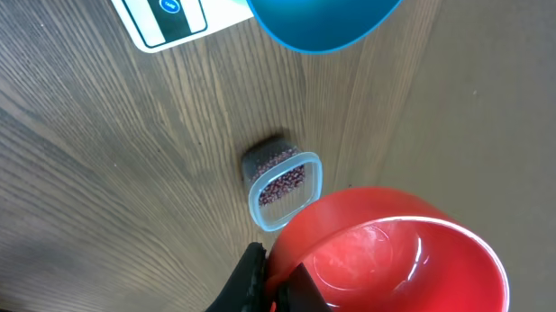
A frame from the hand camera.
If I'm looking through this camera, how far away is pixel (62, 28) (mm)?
about 218 millimeters

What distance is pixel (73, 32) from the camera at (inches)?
about 8.8 inches

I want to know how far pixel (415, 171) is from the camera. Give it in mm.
about 673 millimeters

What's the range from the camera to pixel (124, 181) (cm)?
about 34.8 centimeters

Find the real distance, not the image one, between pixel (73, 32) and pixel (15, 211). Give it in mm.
about 205 millimeters

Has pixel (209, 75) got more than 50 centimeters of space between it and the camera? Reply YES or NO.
NO

